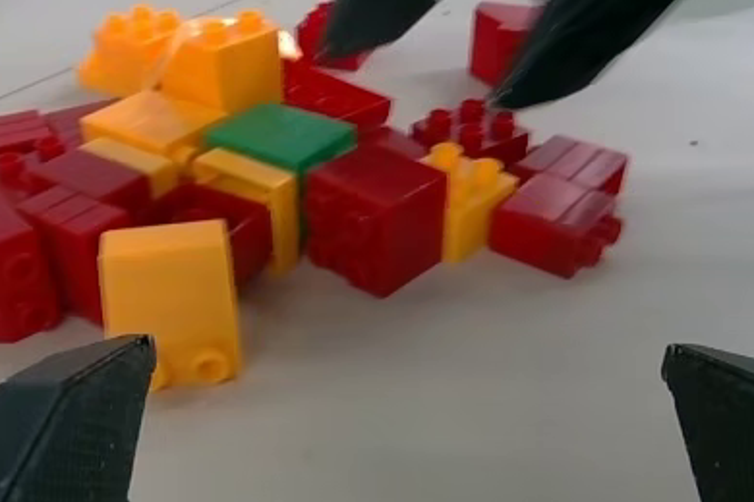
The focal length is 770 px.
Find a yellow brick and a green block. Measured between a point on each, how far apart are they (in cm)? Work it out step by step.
Yellow brick: pixel (167, 277), depth ≈ 18.9 cm
Green block: pixel (287, 138), depth ≈ 24.5 cm
Gap in the image plane ≈ 5.3 cm
Depth gap = 24.5 - 18.9 = 5.6 cm
Total distance = sqrt(gap in the image plane^2 + depth gap^2) = sqrt(5.3^2 + 5.6^2) = 7.7 cm
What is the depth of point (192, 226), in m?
0.197
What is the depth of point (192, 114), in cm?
26.1
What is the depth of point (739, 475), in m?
0.083
